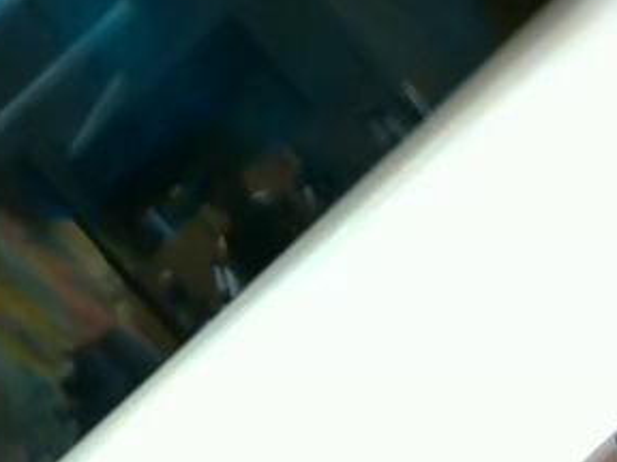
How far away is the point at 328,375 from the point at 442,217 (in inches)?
8.24

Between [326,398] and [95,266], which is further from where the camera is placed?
[95,266]

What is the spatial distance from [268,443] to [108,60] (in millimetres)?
1615

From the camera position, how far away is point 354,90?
199.5cm

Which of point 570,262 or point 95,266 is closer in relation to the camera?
point 570,262

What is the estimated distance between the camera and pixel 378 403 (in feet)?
2.464

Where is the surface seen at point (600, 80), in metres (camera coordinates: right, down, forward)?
(0.316, -0.164, 0.765)

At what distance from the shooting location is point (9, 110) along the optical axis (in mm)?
2084

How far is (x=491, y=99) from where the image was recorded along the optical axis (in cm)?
76.4

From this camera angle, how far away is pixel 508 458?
0.761 metres

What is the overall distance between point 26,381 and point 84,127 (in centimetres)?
81.0

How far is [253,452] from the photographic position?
0.745m

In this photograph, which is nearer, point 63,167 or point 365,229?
point 365,229

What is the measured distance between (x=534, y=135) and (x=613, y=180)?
0.325 feet

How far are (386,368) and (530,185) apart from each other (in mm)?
252

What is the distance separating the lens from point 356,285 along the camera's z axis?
0.753 meters

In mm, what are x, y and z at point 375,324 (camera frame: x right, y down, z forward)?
(71, 99, 753)

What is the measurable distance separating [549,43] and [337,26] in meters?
1.289

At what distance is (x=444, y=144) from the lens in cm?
76.4

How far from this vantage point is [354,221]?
0.760 meters

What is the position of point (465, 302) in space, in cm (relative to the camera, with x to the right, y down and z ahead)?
(16.8, 7.7, 75.8)
